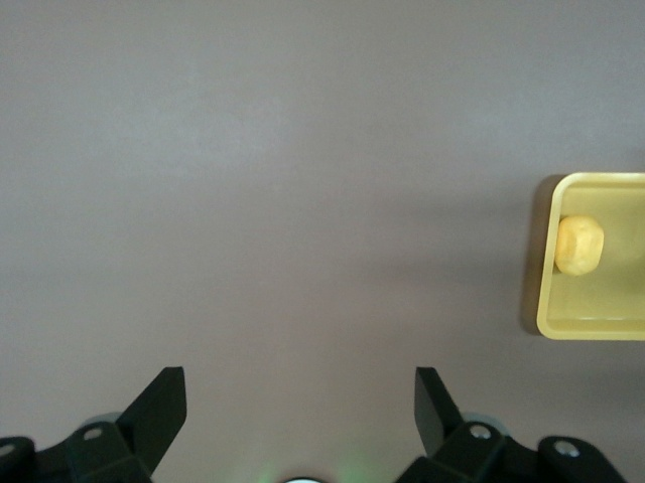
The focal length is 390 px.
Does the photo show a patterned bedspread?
No
What depth does the camera see the potato at? I need it in cm. Round it. Use a full sentence. If it isn't there, say null.
From the look of it, the potato is 55 centimeters from the camera.
